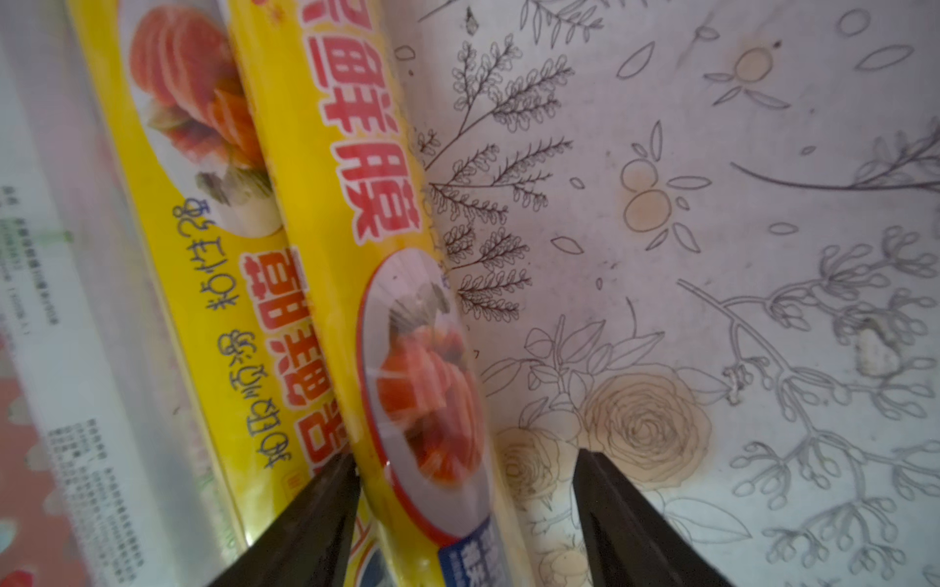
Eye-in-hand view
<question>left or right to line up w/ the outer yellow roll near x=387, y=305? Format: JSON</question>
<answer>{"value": "left"}</answer>
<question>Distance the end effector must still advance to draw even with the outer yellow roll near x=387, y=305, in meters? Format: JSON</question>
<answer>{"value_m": 0.006}</answer>
